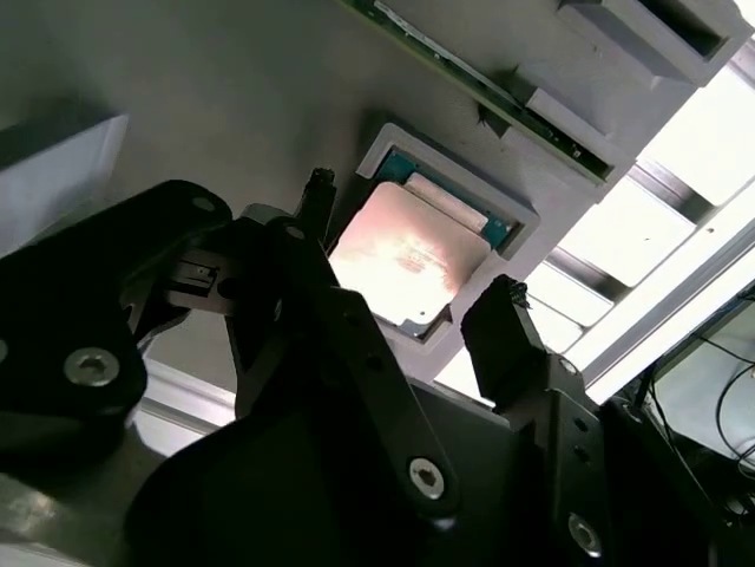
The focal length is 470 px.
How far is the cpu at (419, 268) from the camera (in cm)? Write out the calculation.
True span ≈ 4.3 cm
Opposite edges: (353, 219), (456, 296)
Span in the image = √((456 - 353)² + (296 - 219)²) = 129 px
Depth = focal length × true span / span in the image = 470 × 4.3 / 129 = 15.7 cm
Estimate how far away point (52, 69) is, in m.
0.14
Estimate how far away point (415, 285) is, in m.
0.15
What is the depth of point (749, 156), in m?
0.15
